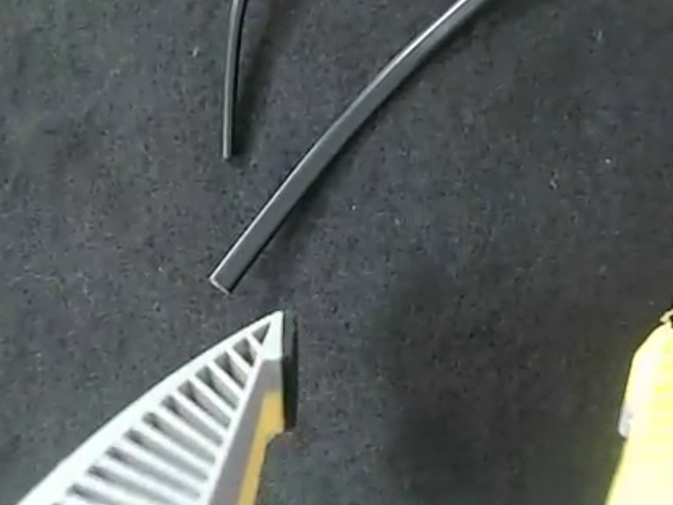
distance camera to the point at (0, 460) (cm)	17
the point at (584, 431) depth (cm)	14
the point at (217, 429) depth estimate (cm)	10
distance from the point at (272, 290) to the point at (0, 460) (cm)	8
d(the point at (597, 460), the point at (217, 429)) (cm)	8
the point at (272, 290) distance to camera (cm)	16
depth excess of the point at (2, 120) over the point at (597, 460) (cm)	5
